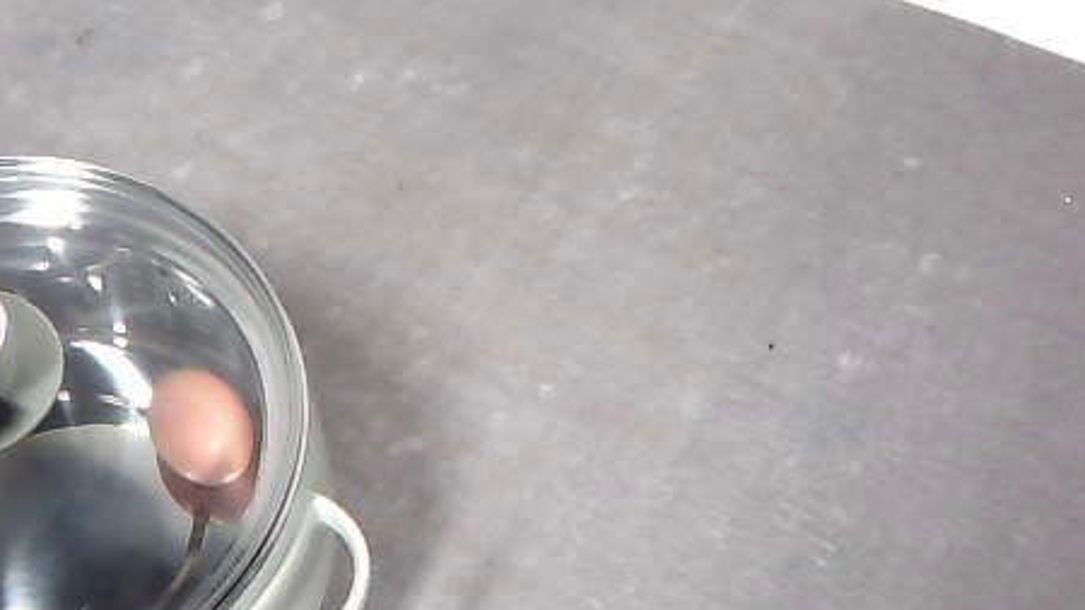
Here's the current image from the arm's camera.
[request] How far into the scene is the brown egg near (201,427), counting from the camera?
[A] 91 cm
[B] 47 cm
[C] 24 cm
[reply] [B] 47 cm
